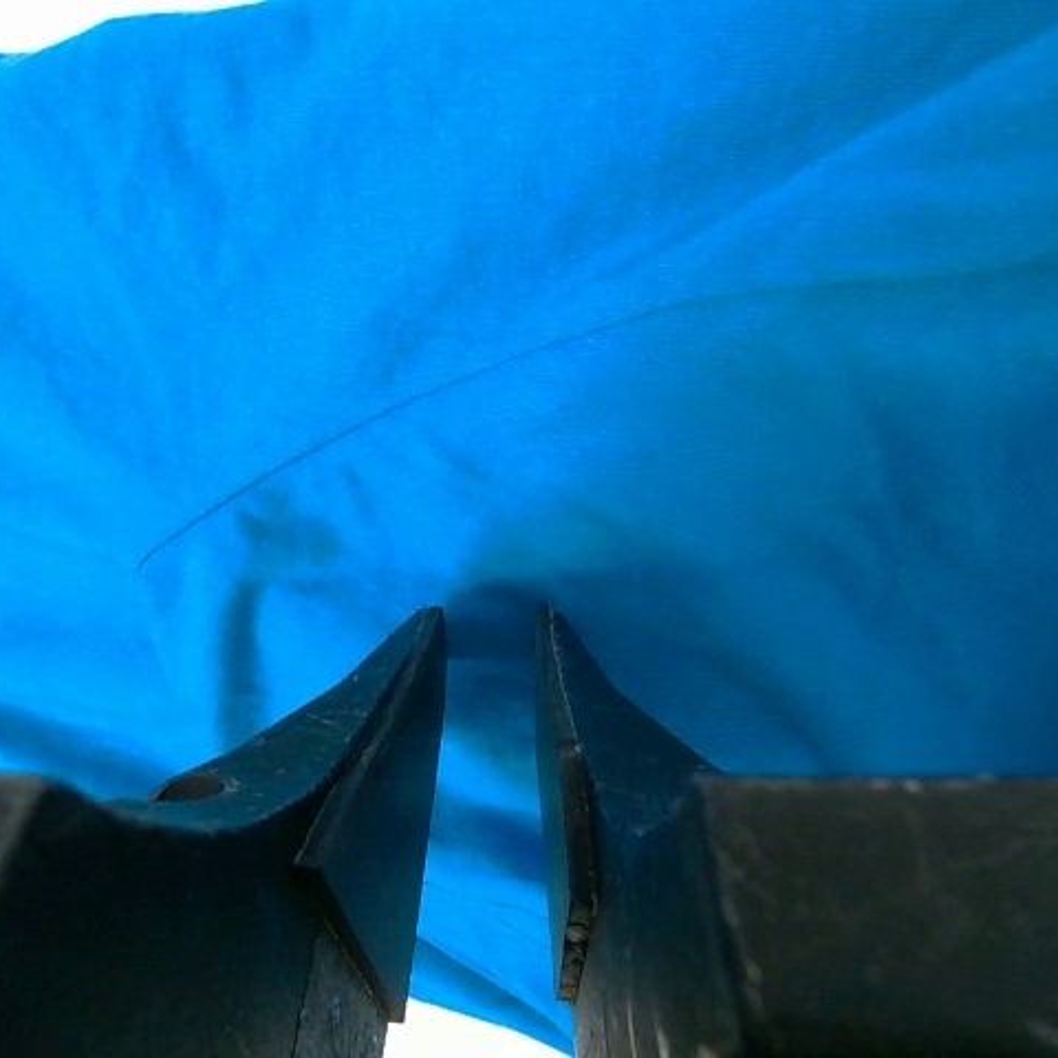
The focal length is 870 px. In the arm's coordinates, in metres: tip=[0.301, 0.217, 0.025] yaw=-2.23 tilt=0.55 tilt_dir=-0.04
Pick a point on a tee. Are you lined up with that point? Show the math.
Tee: at (525, 287)
Going straight down, the gripper lands at: (491, 626)
Error right in the picture ≈ 0.005 m
Error up in the picture ≈ 0.057 m
Picture right, in the arm's axes = (cos(yaw), sin(yaw)) = (cos(-2.23), sin(-2.23)) = (-0.612, -0.790)
Picture up, in the arm's axes = (-sin(yaw), cos(yaw)) = (0.790, -0.612)
Move = error right × picture right + error up × picture up = 0.005 × (-0.612, -0.790) + 0.057 × (0.790, -0.612) = (0.042, -0.039) m
New position = tip + move = (0.301, 0.217) + (0.042, -0.039) = (0.343, 0.178) m
Distance to move = √(0.042² + (-0.039)²) = 0.057 m
Lined up (within 0.02 m)? 0.057 ≥ 0.02, so no
